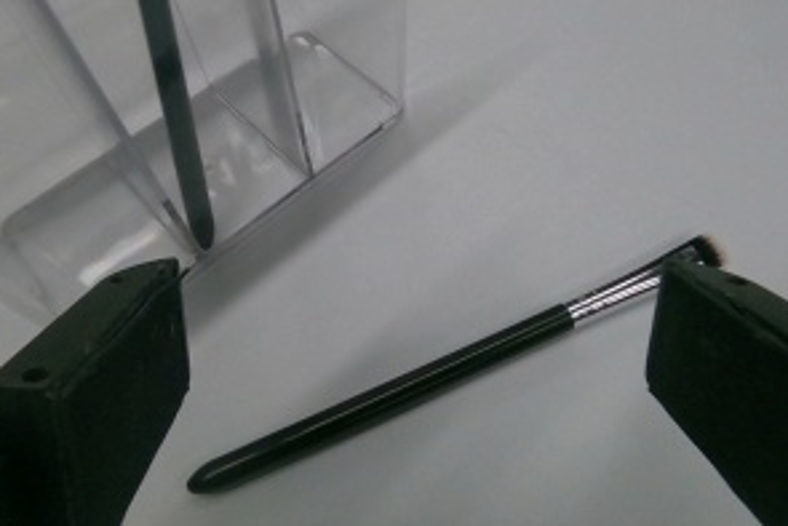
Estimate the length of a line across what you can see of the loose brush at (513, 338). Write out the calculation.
True span ≈ 14.8 cm
Edges: (188, 487), (713, 248)
Span in pixels = sqrt((713 - 188)^2 + (487 - 248)^2) = 577 px
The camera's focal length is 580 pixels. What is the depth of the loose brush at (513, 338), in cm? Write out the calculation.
Distance = focal length * true span / span in pixels = 580 * 14.8 / 577 = 14.9 cm
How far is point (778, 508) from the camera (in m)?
0.073
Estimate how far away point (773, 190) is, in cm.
16.8
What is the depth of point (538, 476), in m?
0.136
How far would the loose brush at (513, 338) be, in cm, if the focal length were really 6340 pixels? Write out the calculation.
Distance = focal length * true span / span in pixels = 6340 * 14.8 / 577 = 162.6 cm
